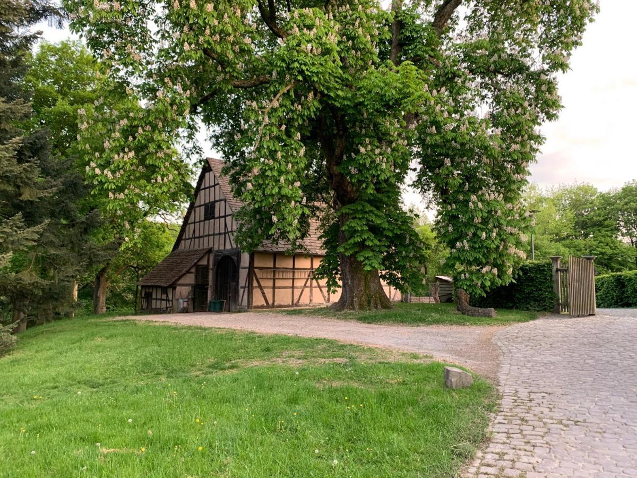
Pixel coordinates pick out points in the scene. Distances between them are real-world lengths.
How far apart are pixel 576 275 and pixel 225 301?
16.3 m

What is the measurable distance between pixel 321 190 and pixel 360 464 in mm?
14971

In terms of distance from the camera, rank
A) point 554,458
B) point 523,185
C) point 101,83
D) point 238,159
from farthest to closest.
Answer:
point 238,159, point 523,185, point 101,83, point 554,458

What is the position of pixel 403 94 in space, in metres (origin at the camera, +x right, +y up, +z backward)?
(2.31, 3.95, -12.33)

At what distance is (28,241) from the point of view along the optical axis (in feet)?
37.7

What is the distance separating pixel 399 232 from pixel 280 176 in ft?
17.0

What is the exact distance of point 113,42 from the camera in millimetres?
11984

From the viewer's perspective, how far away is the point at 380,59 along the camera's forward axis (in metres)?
16.3

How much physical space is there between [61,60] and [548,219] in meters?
49.1

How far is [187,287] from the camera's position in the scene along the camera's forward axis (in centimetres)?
2469

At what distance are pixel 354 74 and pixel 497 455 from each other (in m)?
11.4

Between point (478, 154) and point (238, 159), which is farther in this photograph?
point (238, 159)

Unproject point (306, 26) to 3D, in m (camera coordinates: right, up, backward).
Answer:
(-0.33, 5.56, -11.82)

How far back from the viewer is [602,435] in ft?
13.7

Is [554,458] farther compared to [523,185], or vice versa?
[523,185]

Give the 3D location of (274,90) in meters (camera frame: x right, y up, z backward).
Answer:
(-1.18, 3.96, -12.06)

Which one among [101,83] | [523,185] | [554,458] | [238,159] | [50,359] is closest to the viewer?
[554,458]

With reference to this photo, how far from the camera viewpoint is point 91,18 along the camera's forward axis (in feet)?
32.7

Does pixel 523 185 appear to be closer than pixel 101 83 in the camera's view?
No

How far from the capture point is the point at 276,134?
11969 millimetres

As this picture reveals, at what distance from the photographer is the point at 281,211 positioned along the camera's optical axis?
12.1 metres

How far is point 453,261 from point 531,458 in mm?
10246

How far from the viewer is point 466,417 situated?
181 inches
